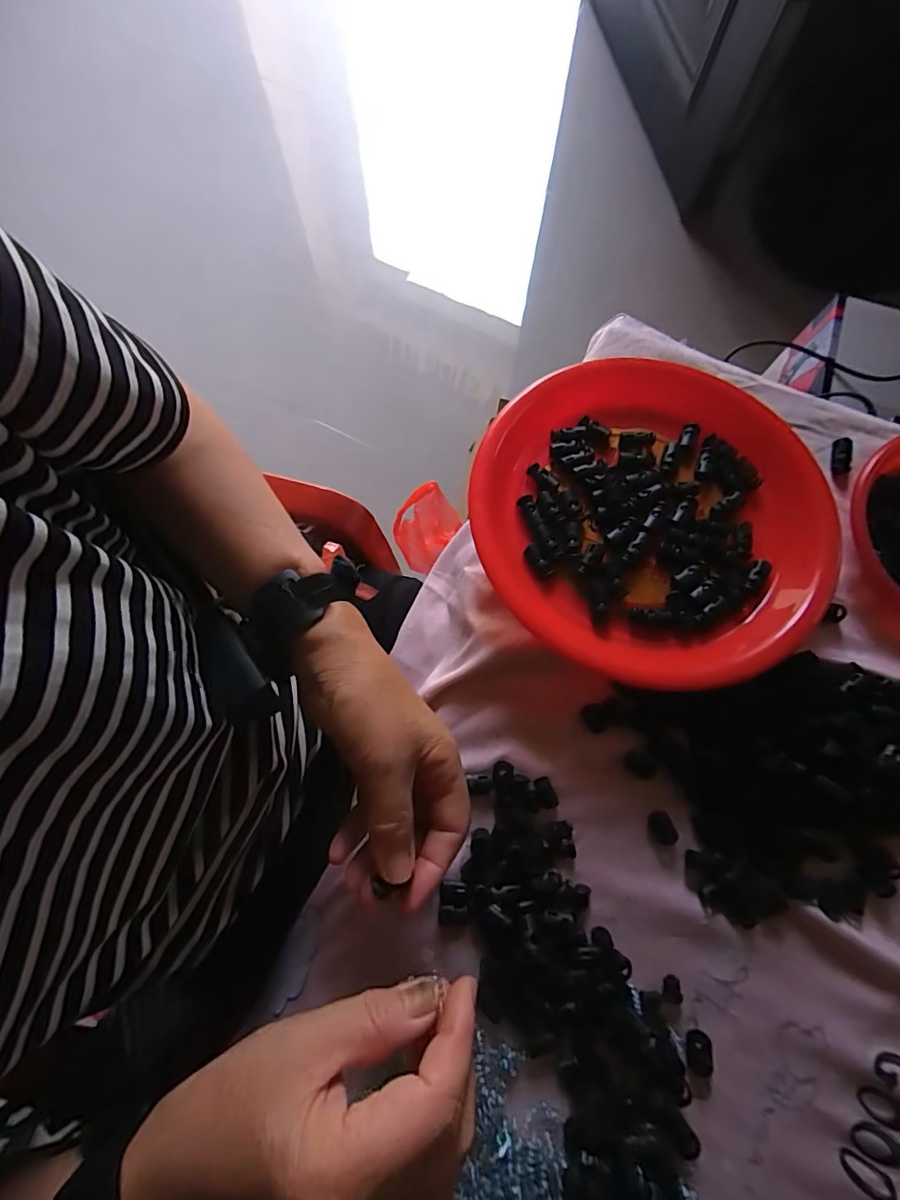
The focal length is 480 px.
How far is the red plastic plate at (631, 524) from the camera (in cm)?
36.0
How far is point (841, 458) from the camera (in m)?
0.386
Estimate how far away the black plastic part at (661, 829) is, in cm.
32.8
